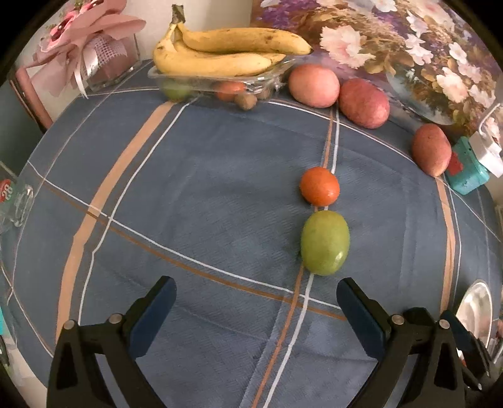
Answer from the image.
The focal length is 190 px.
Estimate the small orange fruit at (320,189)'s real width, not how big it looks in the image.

37 millimeters

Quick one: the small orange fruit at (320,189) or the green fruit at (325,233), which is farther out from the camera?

The small orange fruit

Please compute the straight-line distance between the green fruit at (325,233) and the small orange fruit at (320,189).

42 millimeters

